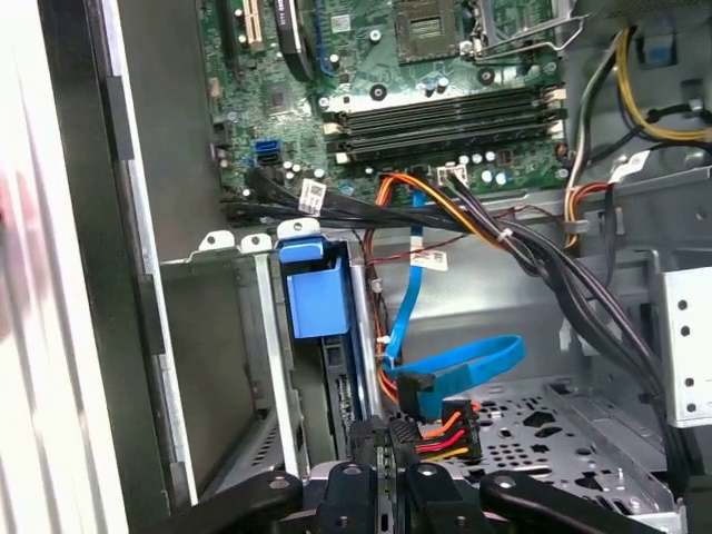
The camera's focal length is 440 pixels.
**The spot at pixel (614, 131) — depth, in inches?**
About 12.2 in

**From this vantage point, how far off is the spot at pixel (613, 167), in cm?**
About 31.2 cm

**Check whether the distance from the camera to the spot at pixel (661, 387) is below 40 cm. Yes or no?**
Yes

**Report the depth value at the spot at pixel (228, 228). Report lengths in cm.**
About 32.0 cm

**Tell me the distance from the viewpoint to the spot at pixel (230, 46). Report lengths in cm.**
About 30.5 cm

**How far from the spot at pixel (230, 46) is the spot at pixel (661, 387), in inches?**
About 12.8 in

